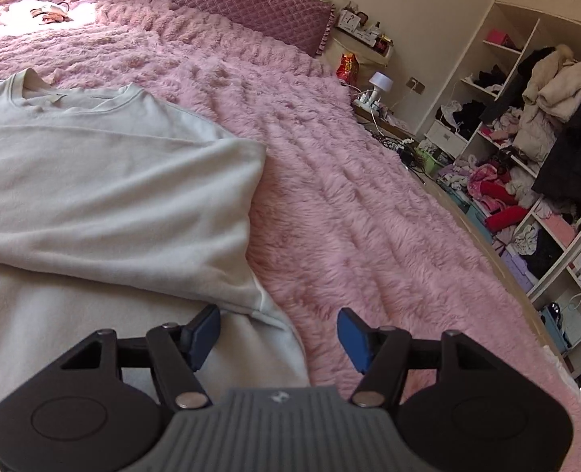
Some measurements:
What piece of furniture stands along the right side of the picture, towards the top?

White shelves full of clothes

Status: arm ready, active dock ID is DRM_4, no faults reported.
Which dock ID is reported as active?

DRM_4

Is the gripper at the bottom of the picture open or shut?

The gripper is open, with a gap between its two fingers.

Find the depth of the spot at pixel (x=446, y=90). (Unit: cm) Write numbers in words.

Two hundred nine centimetres.

If I'm looking through this camera, how far away is the pink blanket at (x=357, y=220), in cm? Write numbers in words.

Thirty-two centimetres.

What's the camera depth reading for the sweatshirt at (x=96, y=195), in cm? Write numbers in words.

Seventeen centimetres.

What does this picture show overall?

A black gripper is held over a grey garment on a bed with a fluffy pink cover, with a bedside table and shelves of clothes in the background.

